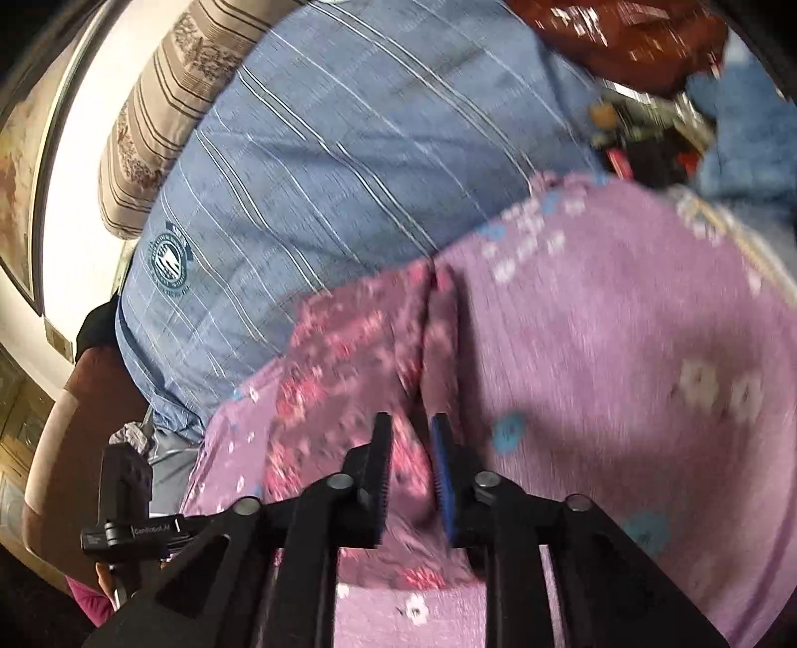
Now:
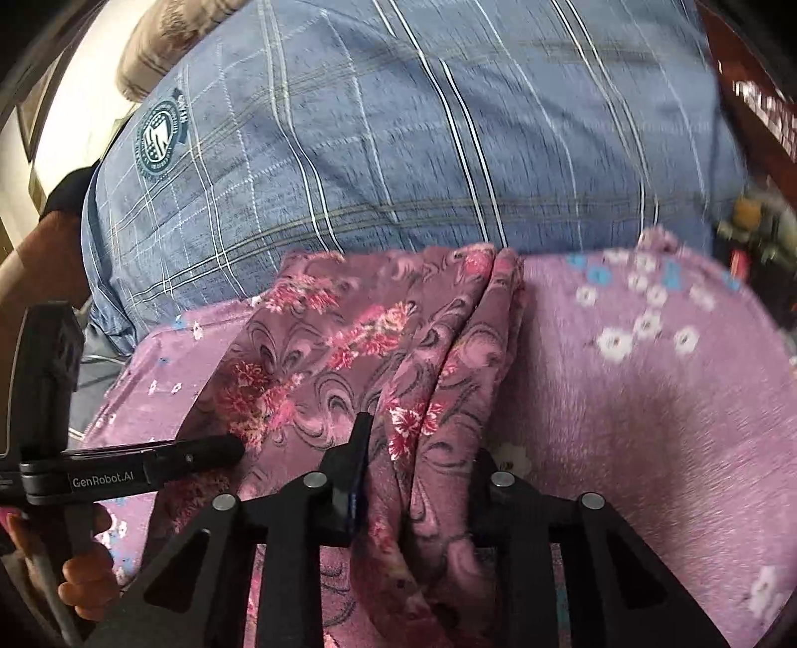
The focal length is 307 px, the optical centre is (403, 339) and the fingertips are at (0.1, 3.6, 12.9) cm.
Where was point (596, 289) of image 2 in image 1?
[495, 243]
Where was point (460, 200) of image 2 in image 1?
[391, 230]
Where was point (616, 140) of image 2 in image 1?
[473, 132]
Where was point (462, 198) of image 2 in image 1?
[392, 227]
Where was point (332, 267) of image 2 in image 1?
[325, 304]
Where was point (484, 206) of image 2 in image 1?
[408, 226]
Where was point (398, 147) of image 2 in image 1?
[339, 213]
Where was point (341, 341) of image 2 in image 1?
[346, 354]
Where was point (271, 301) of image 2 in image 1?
[294, 343]
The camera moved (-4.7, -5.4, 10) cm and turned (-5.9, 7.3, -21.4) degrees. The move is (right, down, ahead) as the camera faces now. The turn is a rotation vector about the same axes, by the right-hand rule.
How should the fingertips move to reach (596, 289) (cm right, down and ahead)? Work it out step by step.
Same point in image 1: (495, 243)
Lens distortion: too large to triangulate
Estimated depth ≈ 18.2 cm
Right of the camera ≈ 13.4 cm
Down from the camera ≈ -3.5 cm
From the fingertips = (right, down, depth) - fingertips = (13.4, -3.5, 18.2) - (0.1, 3.6, 12.9) = (13.3, -7.1, 5.3) cm
Is that point where the fingertips would close? no
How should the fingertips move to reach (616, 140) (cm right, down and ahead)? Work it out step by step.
Same point in image 1: (473, 132)
Lens distortion: too large to triangulate
Estimated depth ≈ 16.3 cm
Right of the camera ≈ 17.2 cm
Down from the camera ≈ -16.2 cm
From the fingertips = (right, down, depth) - fingertips = (17.2, -16.2, 16.3) - (0.1, 3.6, 12.9) = (17.1, -19.8, 3.4) cm
Is that point where the fingertips would close? no
